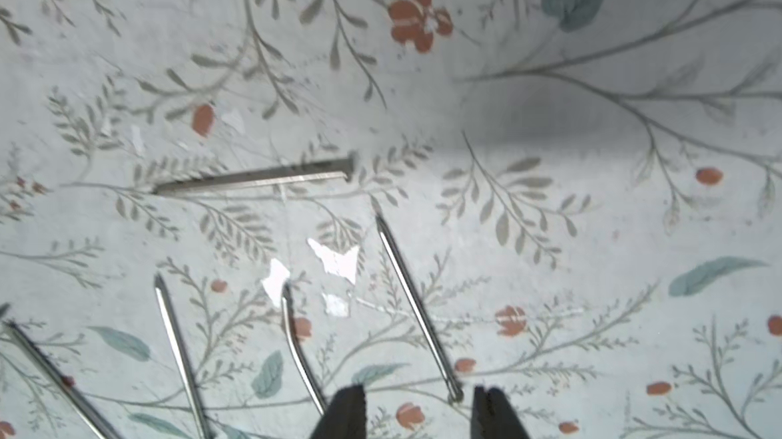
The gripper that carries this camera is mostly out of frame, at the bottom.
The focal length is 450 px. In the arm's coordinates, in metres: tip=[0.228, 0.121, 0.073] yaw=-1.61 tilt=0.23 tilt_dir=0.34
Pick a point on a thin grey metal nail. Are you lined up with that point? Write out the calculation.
Thin grey metal nail: pixel (383, 229)
Where the gripper would land: (443, 255)
Gap right in the picture ≈ -0.021 m
Gap up in the picture ≈ 0.010 m
Picture right, in the arm's axes = (cos(yaw), sin(yaw)) = (cos(-1.61), sin(-1.61)) = (-0.039, -0.999)
Picture up, in the arm's axes = (-sin(yaw), cos(yaw)) = (0.999, -0.039)
Move = gap right × picture right + gap up × picture up = -0.021 × (-0.039, -0.999) + 0.010 × (0.999, -0.039) = (0.011, 0.021) m
Target = tip + move = (0.228, 0.121) + (0.011, 0.021) = (0.239, 0.142) m
Length of the move = √(0.011² + 0.021²) = 0.024 m
Lined up (within 0.02 m)? 0.024 ≥ 0.02, so no
